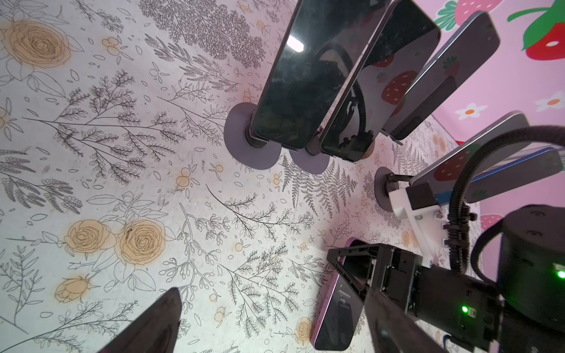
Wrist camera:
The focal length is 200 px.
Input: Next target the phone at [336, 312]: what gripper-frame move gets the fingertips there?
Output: About 4 in right, 7 in down and 4 in forward.
